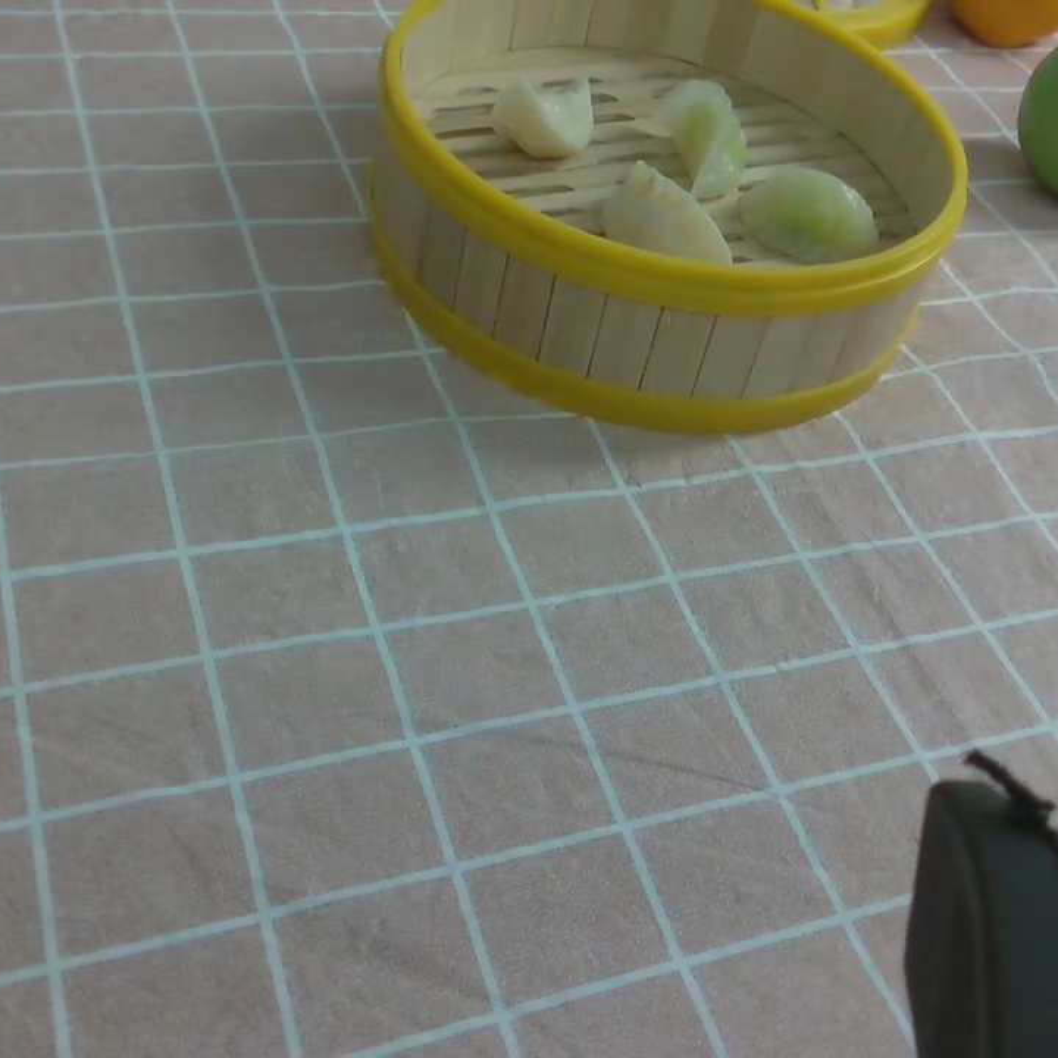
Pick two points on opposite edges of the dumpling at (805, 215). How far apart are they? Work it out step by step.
True size ≈ 4.6 cm
Opposite edges: (747, 231), (865, 200)
Size in pixels = √((865 - 747)² + (231 - 200)²) = 122 px
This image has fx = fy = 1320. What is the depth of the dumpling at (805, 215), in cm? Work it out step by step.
Depth = focal length × true size / size in pixels = 1320 × 4.6 / 122 = 49.8 cm
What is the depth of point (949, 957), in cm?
10.2
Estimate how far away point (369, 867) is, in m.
0.342
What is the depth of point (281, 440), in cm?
44.2
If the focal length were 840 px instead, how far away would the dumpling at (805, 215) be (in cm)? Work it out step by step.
Depth = focal length × true size / size in pixels = 840 × 4.6 / 122 = 31.7 cm
